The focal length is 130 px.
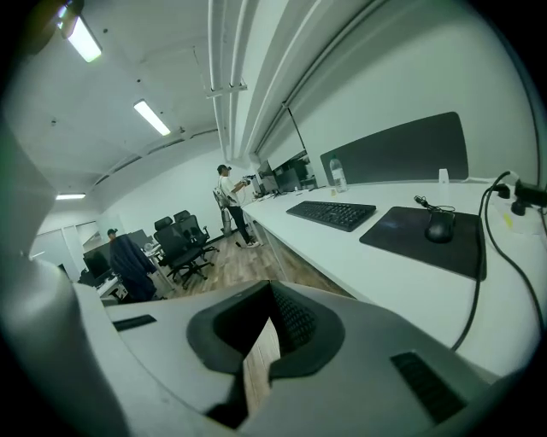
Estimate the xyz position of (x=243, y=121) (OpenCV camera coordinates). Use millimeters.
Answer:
(-512, -1621, 1871)

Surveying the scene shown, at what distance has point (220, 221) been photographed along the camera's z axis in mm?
3763

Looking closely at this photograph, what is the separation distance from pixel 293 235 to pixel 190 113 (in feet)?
12.98

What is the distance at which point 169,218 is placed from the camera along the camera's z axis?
219.2 centimetres

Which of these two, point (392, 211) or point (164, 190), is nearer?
point (392, 211)

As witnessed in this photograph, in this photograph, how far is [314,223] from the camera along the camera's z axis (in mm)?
449

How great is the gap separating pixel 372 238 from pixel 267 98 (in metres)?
1.72

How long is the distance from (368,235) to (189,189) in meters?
4.28

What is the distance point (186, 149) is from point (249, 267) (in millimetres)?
3999

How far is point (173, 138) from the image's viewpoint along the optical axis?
10.096ft

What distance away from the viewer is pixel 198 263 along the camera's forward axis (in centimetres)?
252.7

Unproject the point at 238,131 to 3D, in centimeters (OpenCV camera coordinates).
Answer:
(-70.7, -170.6, 226.6)

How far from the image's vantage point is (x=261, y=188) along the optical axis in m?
2.45

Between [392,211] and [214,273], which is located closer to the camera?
[392,211]

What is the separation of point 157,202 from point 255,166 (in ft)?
10.46

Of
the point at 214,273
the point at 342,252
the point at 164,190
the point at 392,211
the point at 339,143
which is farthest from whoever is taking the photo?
the point at 164,190

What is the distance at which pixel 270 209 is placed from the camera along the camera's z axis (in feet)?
3.36

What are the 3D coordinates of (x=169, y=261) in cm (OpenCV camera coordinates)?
(-198.0, 86.1, 199.8)

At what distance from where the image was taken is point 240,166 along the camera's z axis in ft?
12.54

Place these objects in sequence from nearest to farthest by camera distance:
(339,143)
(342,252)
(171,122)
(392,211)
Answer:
(342,252), (392,211), (339,143), (171,122)

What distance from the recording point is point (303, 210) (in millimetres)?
590

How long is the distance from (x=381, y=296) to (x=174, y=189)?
14.878ft

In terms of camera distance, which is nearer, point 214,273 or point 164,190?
point 214,273
